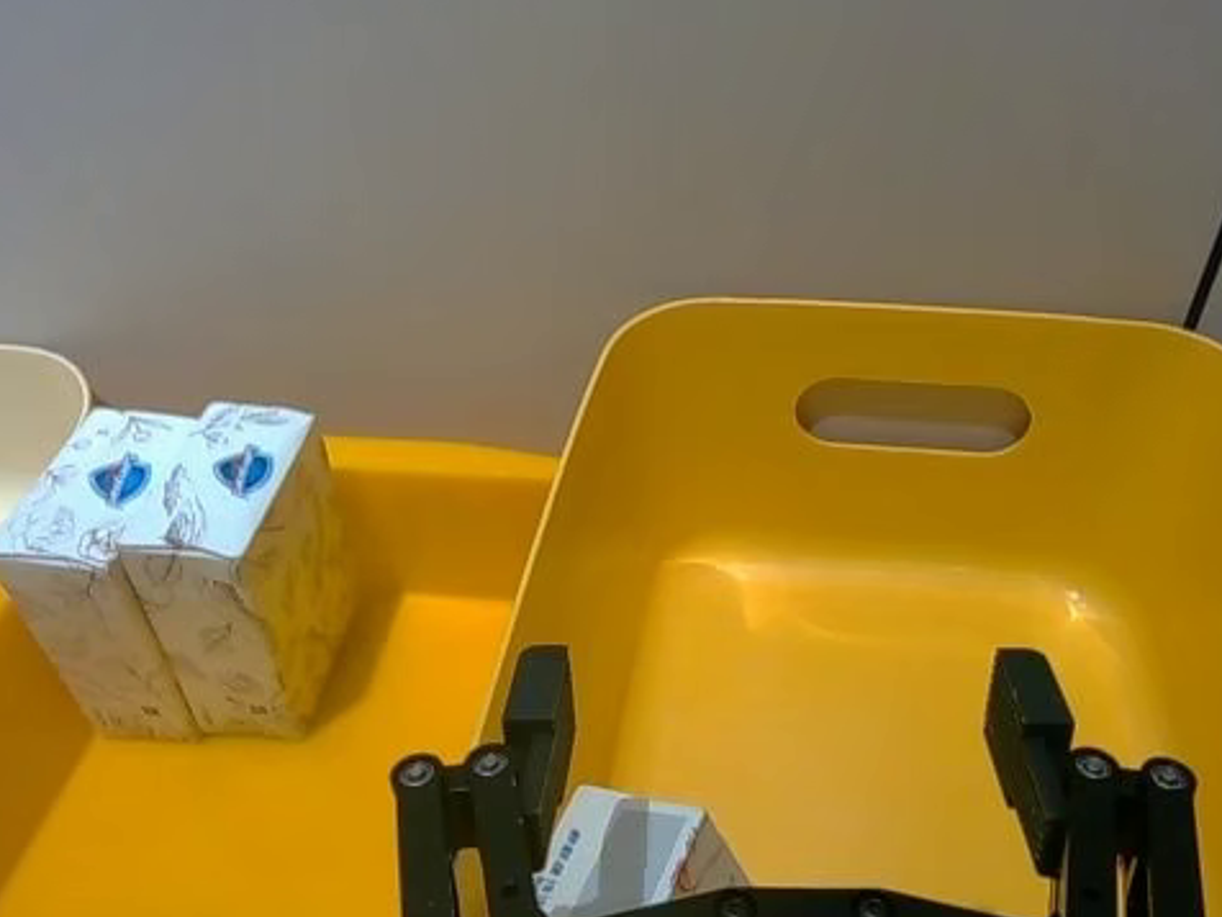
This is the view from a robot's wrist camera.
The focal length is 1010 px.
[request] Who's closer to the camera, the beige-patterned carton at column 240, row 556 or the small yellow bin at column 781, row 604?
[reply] the beige-patterned carton
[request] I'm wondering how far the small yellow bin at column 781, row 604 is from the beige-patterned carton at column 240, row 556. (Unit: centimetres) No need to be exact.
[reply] about 19 cm
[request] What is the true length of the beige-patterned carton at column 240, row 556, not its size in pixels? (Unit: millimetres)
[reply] about 108 mm
